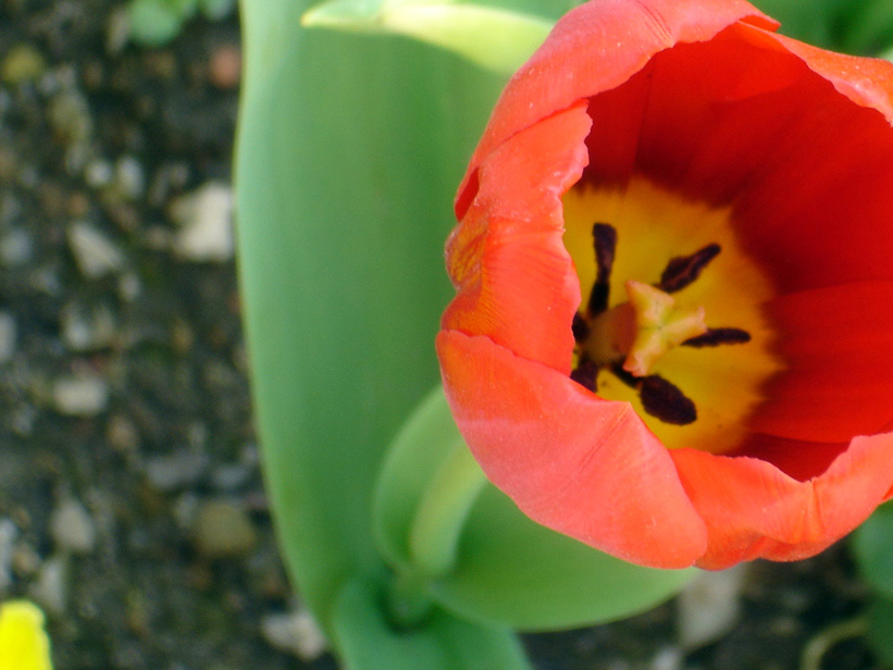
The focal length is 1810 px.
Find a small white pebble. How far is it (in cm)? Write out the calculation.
Pixel: (708, 606)
Edge pixels: (680, 646), (739, 566)
Apparent span = √((739 - 680)² + (646 - 566)²) = 99 px
Real span ≈ 1.5 cm
Depth = focal length × real span / apparent span = 1810 × 1.5 / 99 = 27.4 cm
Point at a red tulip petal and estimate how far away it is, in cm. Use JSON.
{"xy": [605, 52], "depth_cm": 15.6}
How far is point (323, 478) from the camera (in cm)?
21.4
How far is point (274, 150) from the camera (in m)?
0.20
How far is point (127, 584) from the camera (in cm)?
25.7
